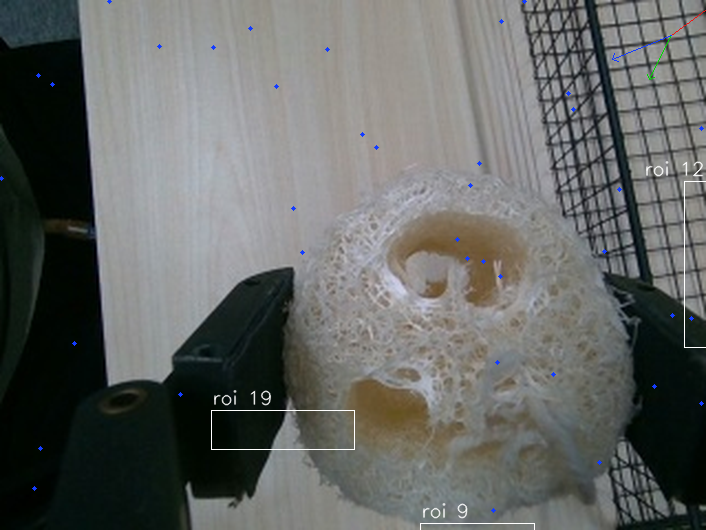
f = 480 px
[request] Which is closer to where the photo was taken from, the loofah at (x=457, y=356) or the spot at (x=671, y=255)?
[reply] the loofah at (x=457, y=356)
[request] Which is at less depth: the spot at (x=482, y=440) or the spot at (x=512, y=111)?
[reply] the spot at (x=482, y=440)
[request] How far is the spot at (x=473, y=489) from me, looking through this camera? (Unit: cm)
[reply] around 7.2cm
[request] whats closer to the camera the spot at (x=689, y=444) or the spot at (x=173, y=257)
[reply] the spot at (x=689, y=444)
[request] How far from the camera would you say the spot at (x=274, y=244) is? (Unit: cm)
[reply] around 25.7cm
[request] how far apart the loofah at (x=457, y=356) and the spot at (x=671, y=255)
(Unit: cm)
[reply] around 22.7cm
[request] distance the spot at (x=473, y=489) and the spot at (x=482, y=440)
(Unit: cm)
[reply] around 0.8cm
